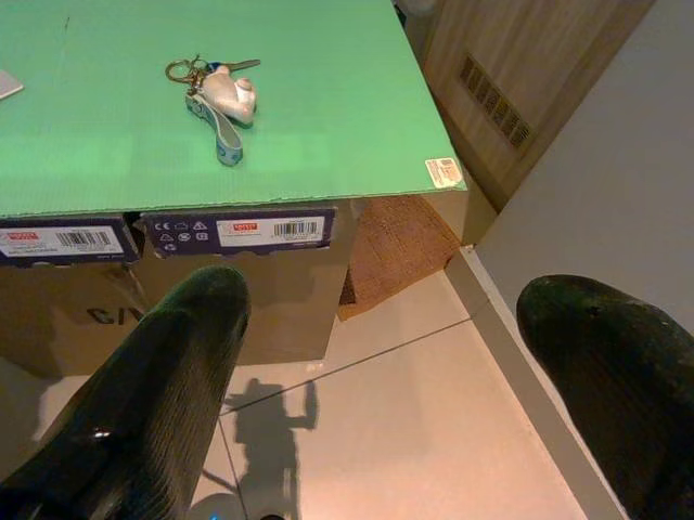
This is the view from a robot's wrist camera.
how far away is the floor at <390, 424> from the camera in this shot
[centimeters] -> 77.5
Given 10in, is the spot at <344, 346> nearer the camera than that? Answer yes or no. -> No
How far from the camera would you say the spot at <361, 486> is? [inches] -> 28.5
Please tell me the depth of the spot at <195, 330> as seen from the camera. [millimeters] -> 73
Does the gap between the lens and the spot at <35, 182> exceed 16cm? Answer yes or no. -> Yes
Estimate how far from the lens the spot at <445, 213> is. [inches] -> 38.1
